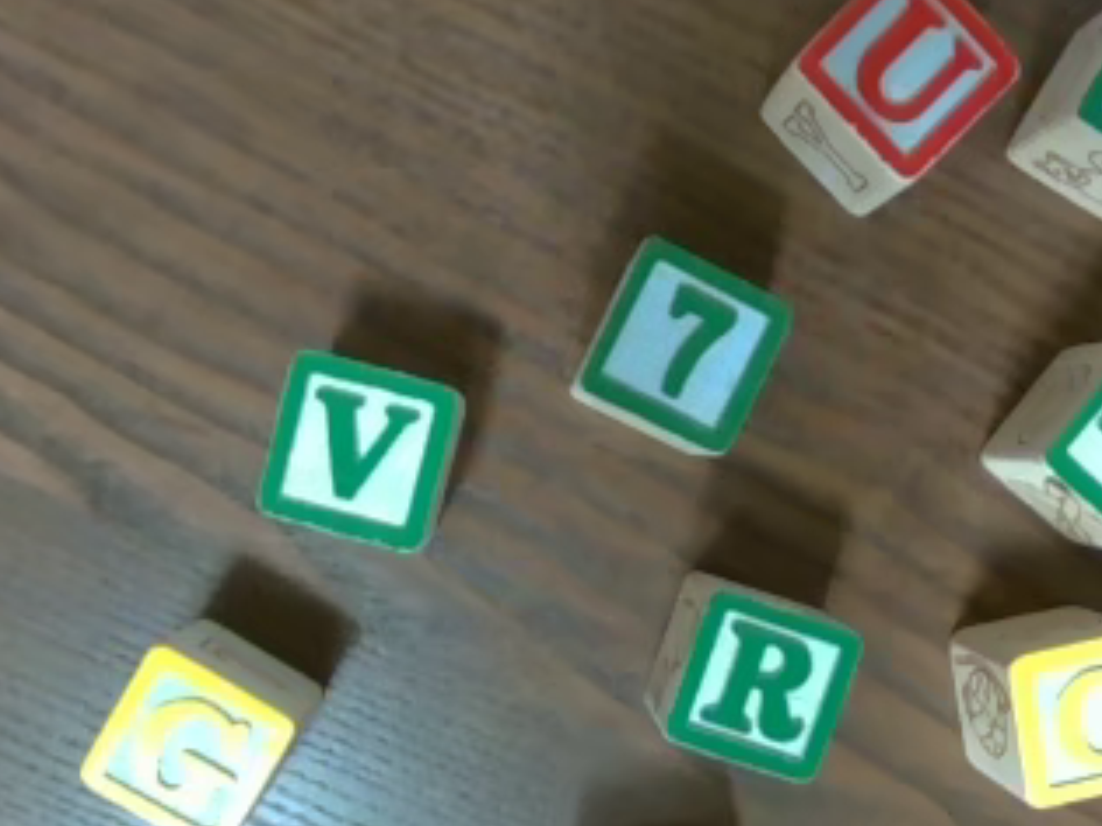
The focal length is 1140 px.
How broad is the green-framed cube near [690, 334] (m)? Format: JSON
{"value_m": 0.030}
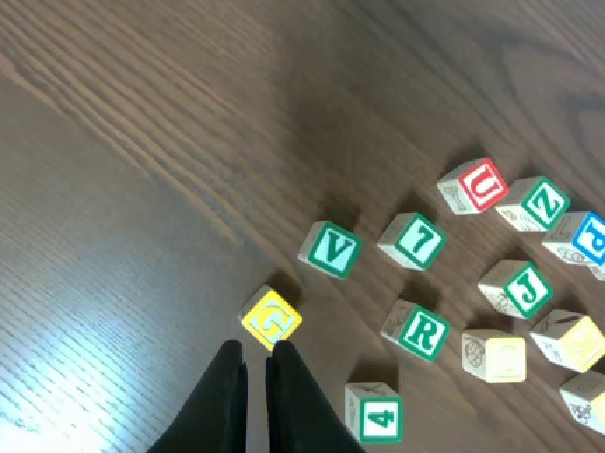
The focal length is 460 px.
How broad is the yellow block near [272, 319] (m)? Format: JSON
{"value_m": 0.030}
